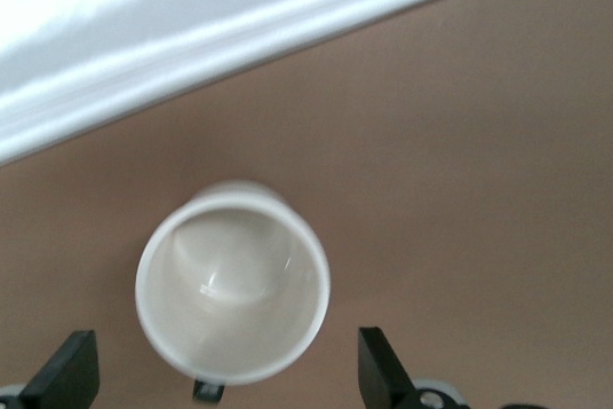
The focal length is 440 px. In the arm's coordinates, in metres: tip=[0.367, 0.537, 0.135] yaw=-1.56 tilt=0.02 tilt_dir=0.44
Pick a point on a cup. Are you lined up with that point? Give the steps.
Cup: pixel (233, 285)
Where the gripper would land: (241, 243)
Gap right in the picture ≈ -0.005 m
Gap up in the picture ≈ -0.029 m
Picture right, in the arm's axes = (cos(yaw), sin(yaw)) = (cos(-1.56), sin(-1.56)) = (0.011, -1.000)
Picture up, in the arm's axes = (-sin(yaw), cos(yaw)) = (1.000, 0.011)
Move = gap right * picture right + gap up * picture up = -0.005 * (0.011, -1.000) + (-0.029) * (1.000, 0.011) = (-0.029, 0.005) m
Target = tip + move = (0.367, 0.537) + (-0.029, 0.005) = (0.338, 0.542) m
Length of the move = sqrt((-0.029)^2 + 0.005^2) = 0.029 m
Lined up (within 0.02 m)? 0.029 >= 0.02, so no
